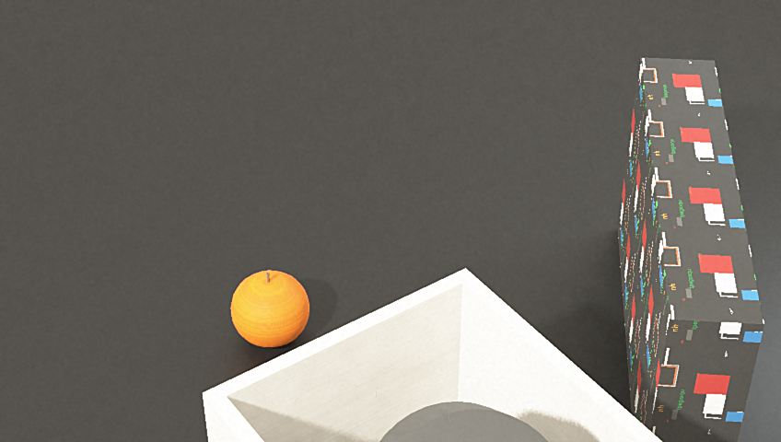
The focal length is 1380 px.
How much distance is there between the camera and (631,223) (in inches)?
43.90

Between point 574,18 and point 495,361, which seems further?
point 574,18

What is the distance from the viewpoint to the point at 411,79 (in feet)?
4.631

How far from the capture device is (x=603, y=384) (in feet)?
3.527

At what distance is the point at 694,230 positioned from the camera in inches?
37.01

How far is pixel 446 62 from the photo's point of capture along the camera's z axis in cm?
143.7

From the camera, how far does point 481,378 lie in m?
0.940

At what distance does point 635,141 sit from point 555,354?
1.024 ft

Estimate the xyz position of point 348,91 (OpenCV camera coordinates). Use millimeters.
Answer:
(-42, -131, 1394)

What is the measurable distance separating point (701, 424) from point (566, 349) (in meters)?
0.191

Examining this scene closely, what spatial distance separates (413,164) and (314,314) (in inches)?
8.80

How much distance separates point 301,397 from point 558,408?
0.533ft

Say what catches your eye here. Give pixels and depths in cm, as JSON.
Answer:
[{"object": "box", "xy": [685, 260], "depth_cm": 91.6}]

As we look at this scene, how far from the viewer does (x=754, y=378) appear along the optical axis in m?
1.080

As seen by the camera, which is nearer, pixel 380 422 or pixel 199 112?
pixel 380 422

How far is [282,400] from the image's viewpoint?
2.841 ft

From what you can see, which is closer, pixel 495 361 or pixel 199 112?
pixel 495 361

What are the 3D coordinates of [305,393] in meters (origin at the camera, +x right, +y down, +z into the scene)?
(-0.054, 0.110, 0.876)
